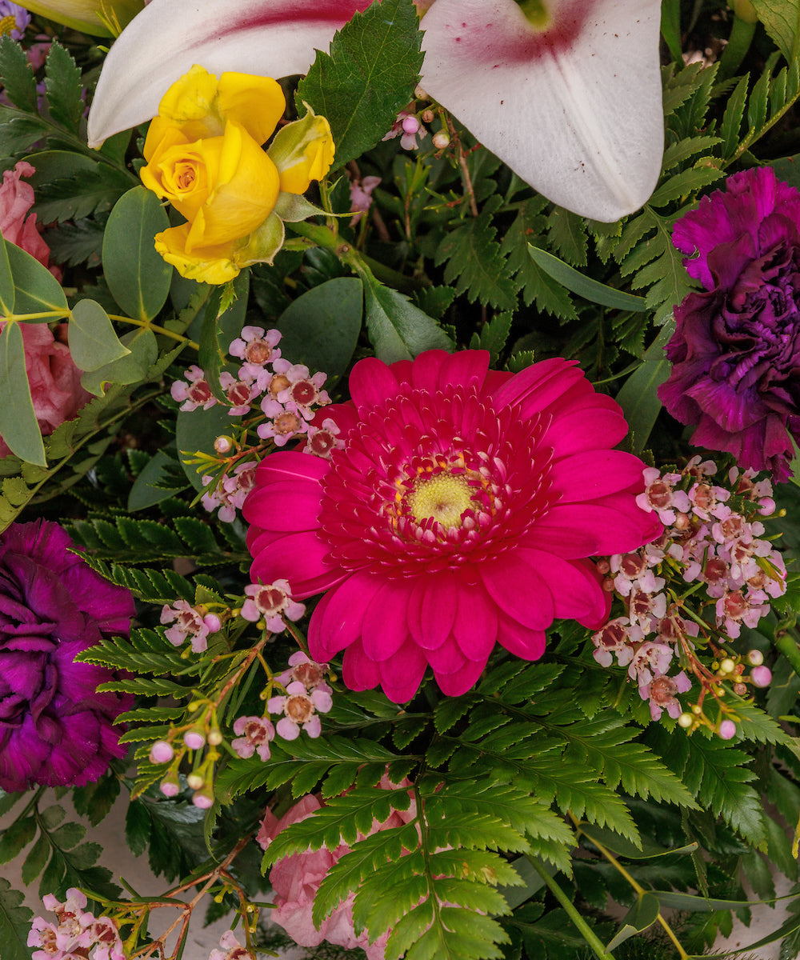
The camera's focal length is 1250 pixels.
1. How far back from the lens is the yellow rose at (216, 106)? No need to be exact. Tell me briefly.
29 centimeters.
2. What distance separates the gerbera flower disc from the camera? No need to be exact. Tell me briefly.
Roughly 33 centimeters from the viewpoint.
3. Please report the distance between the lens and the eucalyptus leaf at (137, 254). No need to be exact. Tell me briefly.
Depth: 36 centimeters.
